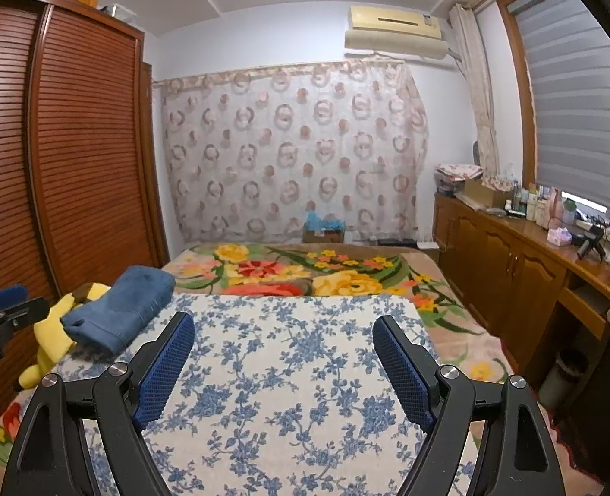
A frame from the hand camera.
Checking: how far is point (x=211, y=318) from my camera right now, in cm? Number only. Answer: 48.9
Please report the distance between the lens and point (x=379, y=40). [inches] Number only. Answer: 60.7
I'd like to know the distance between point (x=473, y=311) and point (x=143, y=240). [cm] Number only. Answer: 208.2
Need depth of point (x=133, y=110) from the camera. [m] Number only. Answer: 1.037
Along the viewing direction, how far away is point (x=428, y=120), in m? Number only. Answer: 1.886
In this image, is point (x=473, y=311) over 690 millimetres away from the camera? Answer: Yes.
